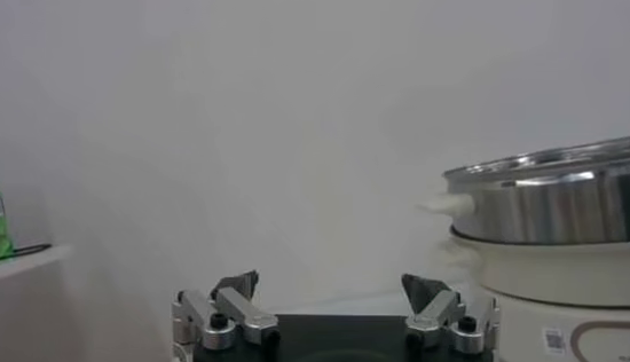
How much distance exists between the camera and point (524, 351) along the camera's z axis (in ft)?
1.24

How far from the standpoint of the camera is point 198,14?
0.71m

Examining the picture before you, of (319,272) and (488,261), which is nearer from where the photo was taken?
(488,261)

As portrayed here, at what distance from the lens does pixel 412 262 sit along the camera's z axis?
69.9 cm

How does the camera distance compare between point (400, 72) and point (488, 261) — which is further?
point (400, 72)

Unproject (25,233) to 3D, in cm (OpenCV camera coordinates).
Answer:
(-60.3, 10.9, 78.1)

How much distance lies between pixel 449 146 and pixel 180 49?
1.744 ft

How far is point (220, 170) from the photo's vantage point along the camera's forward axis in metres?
0.72

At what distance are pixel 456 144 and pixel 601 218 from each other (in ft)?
1.21

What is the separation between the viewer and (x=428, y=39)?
2.187 feet

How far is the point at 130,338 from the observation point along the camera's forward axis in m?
0.78

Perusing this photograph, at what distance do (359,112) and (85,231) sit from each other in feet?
1.97

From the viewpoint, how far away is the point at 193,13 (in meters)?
0.71

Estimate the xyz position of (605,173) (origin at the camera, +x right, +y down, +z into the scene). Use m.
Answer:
(0.248, -0.006, 0.317)

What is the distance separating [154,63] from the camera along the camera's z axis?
72.4cm

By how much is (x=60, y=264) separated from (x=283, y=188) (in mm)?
500

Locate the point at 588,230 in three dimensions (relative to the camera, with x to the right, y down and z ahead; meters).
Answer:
(0.240, 0.044, 0.325)

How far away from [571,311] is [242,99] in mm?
592

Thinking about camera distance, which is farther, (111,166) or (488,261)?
(111,166)

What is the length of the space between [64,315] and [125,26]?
23.80 inches

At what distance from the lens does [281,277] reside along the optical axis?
28.73 inches
